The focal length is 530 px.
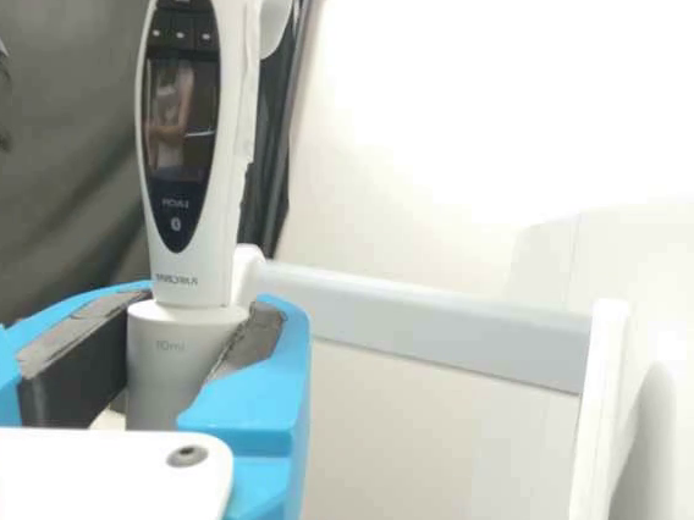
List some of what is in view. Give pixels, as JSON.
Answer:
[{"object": "pipette", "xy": [182, 153]}]

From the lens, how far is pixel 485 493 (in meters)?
0.592

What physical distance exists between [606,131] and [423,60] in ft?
1.302

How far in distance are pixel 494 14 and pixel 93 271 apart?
0.968 metres

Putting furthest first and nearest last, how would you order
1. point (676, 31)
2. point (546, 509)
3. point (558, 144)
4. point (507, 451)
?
point (558, 144), point (676, 31), point (507, 451), point (546, 509)

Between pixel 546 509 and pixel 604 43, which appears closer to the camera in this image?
pixel 546 509

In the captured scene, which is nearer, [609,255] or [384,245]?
[609,255]

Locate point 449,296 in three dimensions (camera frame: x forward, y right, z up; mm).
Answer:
(368, 71, -25)

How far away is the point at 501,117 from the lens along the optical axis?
1006 mm

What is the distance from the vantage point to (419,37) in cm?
109.9

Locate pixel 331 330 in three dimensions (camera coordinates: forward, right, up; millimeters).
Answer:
(388, -11, -51)

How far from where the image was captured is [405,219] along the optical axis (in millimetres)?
1091

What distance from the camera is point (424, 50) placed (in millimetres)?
1091

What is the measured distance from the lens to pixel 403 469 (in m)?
1.040

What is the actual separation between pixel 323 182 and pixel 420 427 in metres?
0.552

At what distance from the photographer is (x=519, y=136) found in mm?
986

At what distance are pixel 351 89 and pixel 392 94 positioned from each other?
99 millimetres

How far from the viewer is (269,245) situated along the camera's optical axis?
3.907 ft
